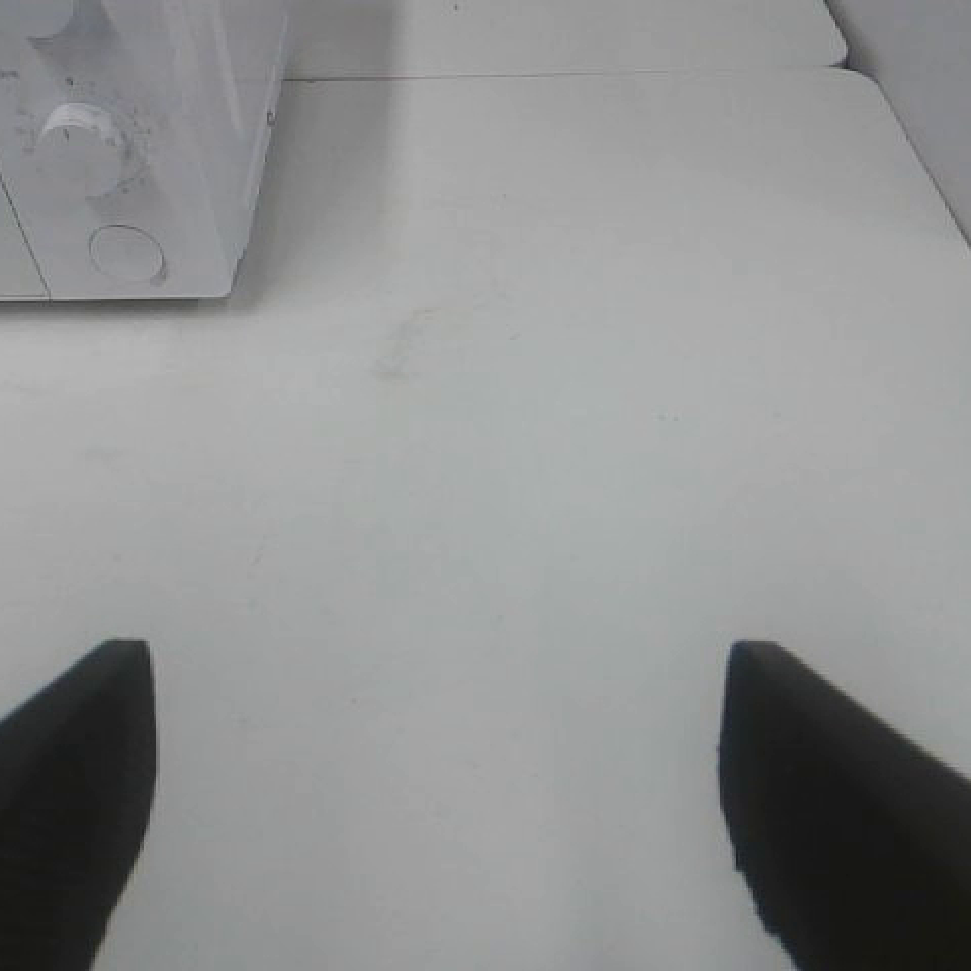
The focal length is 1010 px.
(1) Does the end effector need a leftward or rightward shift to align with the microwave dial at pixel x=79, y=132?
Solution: left
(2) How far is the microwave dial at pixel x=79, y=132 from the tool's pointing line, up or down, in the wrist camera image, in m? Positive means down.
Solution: -0.04
